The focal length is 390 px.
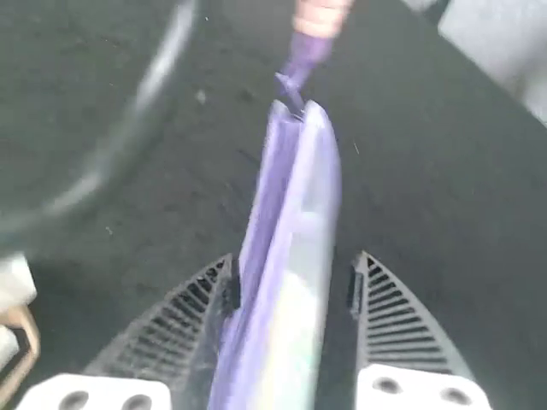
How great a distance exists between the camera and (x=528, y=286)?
0.993 ft

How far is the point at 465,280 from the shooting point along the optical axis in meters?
0.295

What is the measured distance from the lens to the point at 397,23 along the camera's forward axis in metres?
0.451

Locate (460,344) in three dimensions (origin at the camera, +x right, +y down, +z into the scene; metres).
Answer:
(0.133, 0.100, 0.269)

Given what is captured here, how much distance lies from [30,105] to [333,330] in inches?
11.19

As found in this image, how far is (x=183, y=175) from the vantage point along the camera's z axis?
0.297m

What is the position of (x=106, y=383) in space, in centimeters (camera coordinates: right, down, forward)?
(-3.2, 3.6, 7.6)

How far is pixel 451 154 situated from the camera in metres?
0.360

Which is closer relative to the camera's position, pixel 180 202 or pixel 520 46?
pixel 180 202

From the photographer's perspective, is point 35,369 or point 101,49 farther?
point 101,49

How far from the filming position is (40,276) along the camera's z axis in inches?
9.52

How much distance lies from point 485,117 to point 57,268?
0.405 metres

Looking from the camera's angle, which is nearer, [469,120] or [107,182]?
[107,182]

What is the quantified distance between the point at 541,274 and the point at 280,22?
0.339 m

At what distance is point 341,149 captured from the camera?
1.111 ft

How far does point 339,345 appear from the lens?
25.3 centimetres

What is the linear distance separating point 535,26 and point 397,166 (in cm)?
38.1
